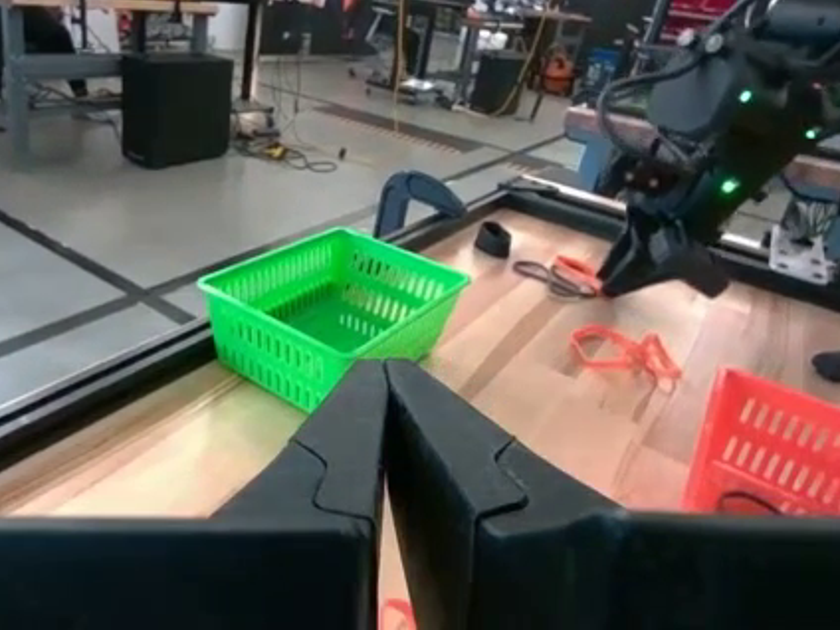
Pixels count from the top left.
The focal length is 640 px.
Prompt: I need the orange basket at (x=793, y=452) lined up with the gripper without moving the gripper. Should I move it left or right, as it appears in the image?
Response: left

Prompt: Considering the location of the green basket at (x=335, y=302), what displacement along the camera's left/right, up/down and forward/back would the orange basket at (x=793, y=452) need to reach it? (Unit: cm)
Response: left 24.9cm / up 7.8cm / forward 13.5cm

